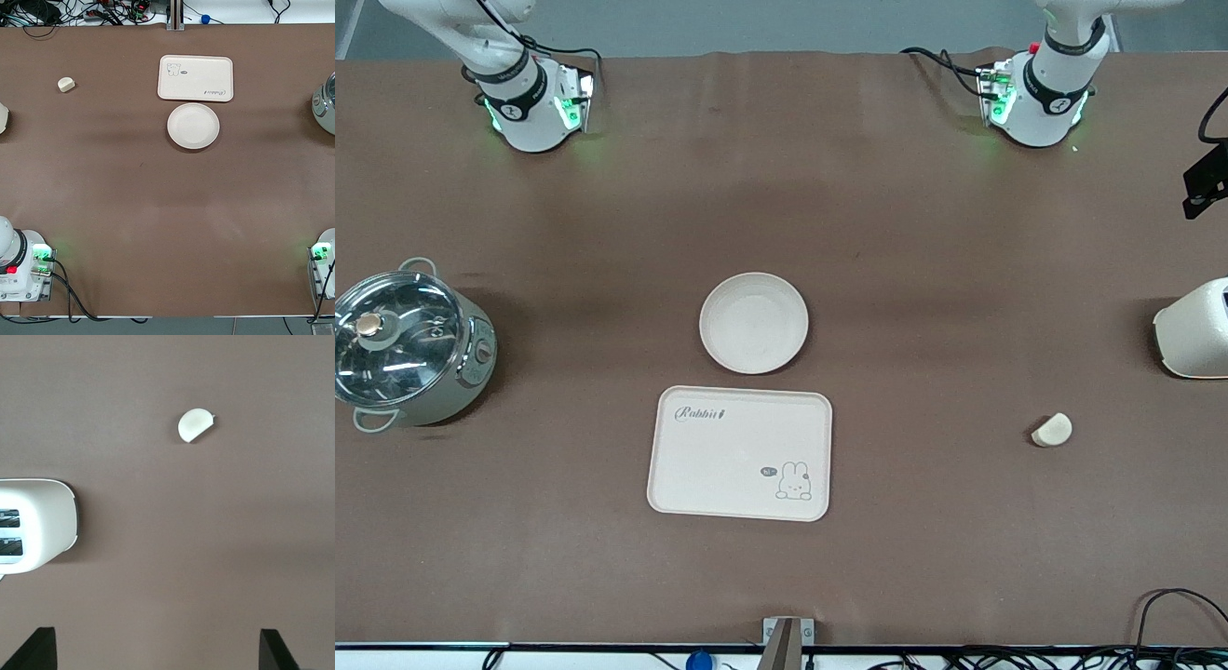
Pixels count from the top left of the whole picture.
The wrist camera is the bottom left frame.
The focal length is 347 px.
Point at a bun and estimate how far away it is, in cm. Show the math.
Location: (194, 424)
Edges: (179, 435), (208, 411)
Apparent span = √((208 - 179)² + (435 - 411)²) = 38 px
Actual span ≈ 6.3 cm
Distance from the camera = focal length · actual span / apparent span = 347 · 6.3 / 38 = 57.5 cm
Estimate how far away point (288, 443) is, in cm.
60.7
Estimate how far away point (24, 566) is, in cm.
50.3
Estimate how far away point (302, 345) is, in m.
0.58
